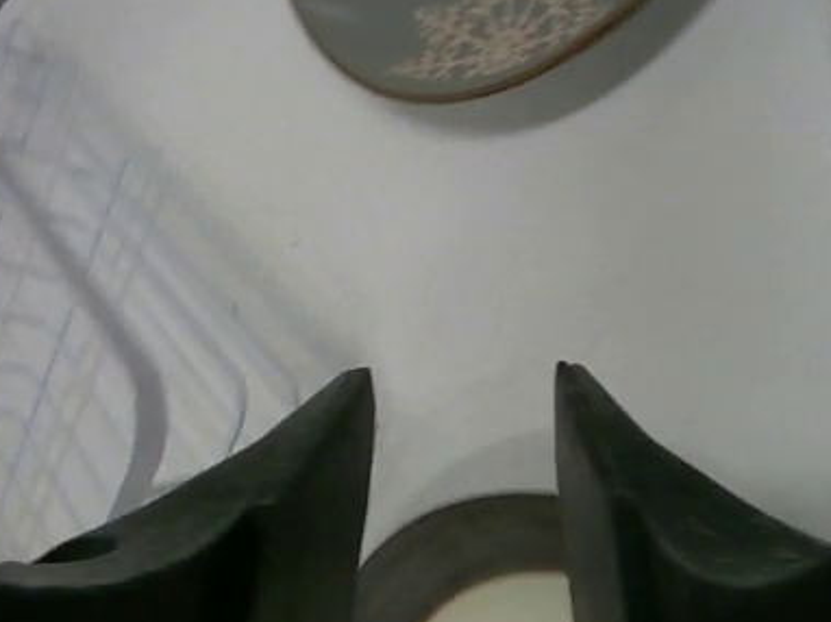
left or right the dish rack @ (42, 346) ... Left.
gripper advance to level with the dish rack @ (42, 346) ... 20.4 centimeters.
